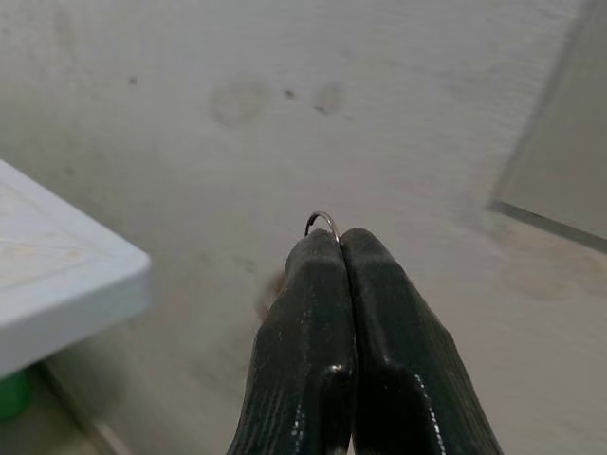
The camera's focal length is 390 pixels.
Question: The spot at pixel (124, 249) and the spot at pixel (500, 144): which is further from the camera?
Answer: The spot at pixel (124, 249) lies farther out.

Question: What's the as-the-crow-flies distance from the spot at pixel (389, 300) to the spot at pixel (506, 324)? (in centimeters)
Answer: They're about 23.9 cm apart.

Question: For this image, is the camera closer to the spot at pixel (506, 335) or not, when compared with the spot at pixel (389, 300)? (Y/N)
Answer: N

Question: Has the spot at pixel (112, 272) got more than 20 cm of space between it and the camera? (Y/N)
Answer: Y

